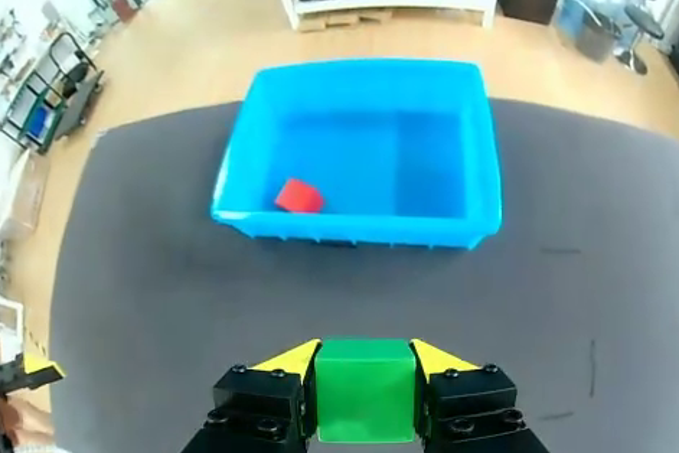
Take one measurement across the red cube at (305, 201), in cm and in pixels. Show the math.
Physical size ≈ 4.0 cm
Edge pixels: (281, 190), (320, 209)
Size in the image = √((320 - 281)² + (209 - 190)²) = 43 px
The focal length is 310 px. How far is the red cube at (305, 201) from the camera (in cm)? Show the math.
Distance from the camera = focal length × physical size / size in the image = 310 × 4.0 / 43 = 28.8 cm
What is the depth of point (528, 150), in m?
0.294
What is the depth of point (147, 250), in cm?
30.0
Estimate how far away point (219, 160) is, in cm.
33.1
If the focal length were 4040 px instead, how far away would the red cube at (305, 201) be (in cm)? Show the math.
Distance from the camera = focal length × physical size / size in the image = 4040 × 4.0 / 43 = 375.8 cm
